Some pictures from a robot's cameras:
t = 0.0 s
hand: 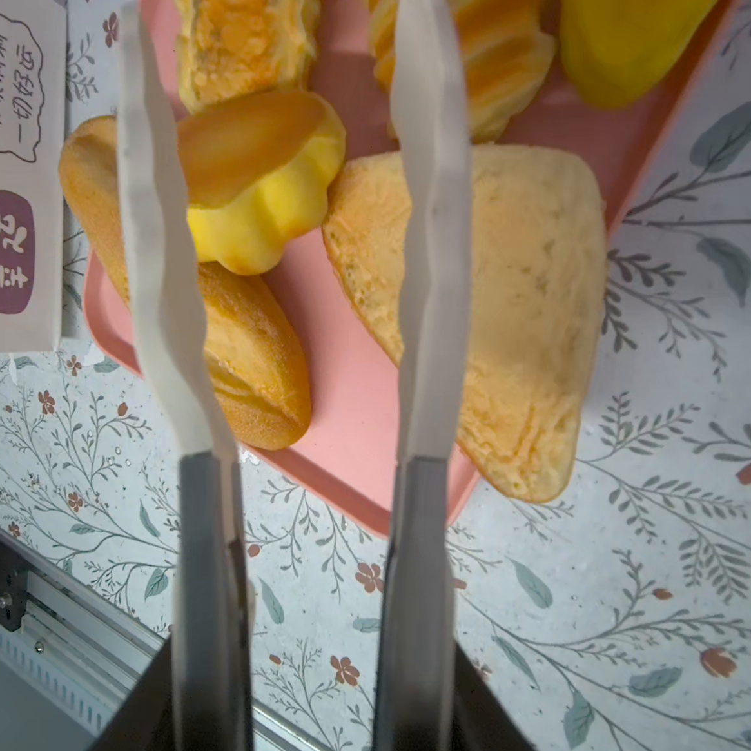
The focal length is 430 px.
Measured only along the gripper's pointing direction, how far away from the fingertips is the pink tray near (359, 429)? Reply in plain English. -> Approximately 136 millimetres.
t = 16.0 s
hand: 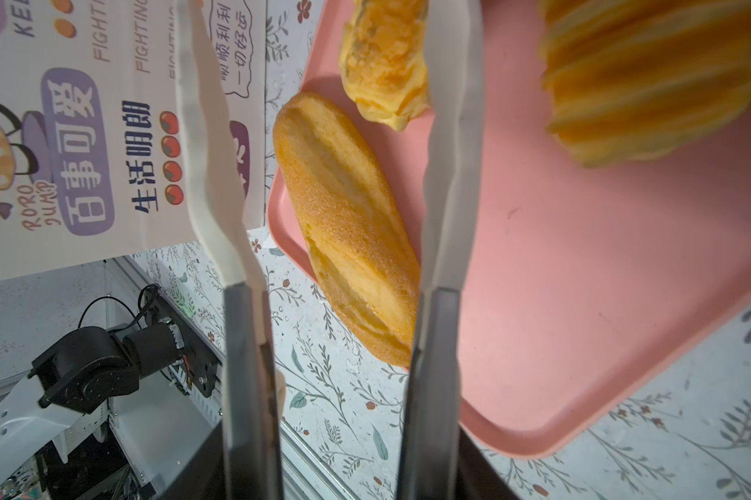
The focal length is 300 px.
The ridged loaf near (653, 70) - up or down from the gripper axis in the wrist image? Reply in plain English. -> Shift up.
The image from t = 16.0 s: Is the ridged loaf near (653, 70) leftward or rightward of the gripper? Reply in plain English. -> For the ridged loaf near (653, 70), it's right.
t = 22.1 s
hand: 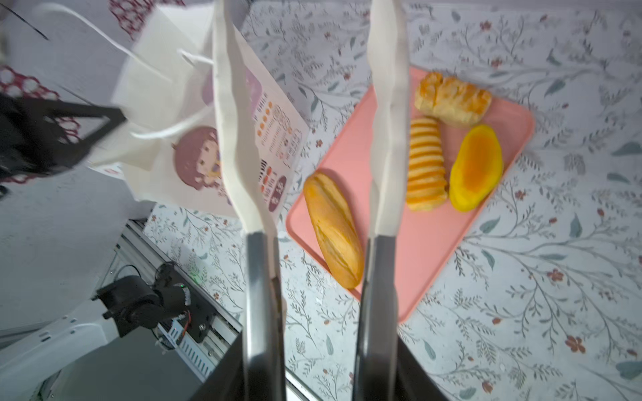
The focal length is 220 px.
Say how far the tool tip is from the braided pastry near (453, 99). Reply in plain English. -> approx 380 millimetres
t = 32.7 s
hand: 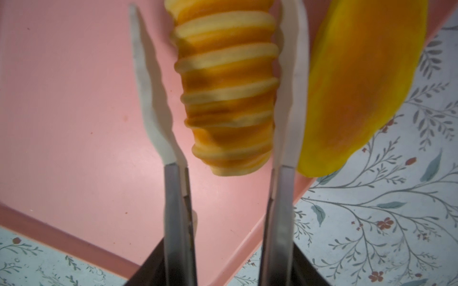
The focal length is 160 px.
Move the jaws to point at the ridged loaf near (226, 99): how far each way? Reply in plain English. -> About 1 millimetre to the right and 65 millimetres up.
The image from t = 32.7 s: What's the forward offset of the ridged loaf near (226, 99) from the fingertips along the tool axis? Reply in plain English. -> Around 30 millimetres to go.
